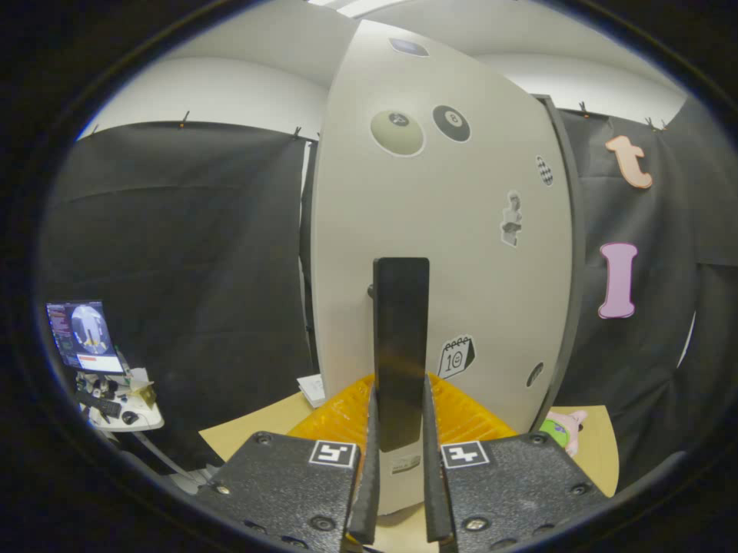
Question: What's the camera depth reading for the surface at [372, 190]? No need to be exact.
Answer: about 15 cm

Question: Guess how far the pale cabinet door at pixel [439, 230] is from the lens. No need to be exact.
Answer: about 17 cm

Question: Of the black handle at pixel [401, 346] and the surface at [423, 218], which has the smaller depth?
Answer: the black handle at pixel [401, 346]

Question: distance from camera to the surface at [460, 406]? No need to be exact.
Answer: about 10 cm

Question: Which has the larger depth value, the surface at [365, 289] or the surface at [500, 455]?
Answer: the surface at [365, 289]

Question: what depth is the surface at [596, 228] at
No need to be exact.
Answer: about 61 cm

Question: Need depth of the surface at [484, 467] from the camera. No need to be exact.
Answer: about 5 cm

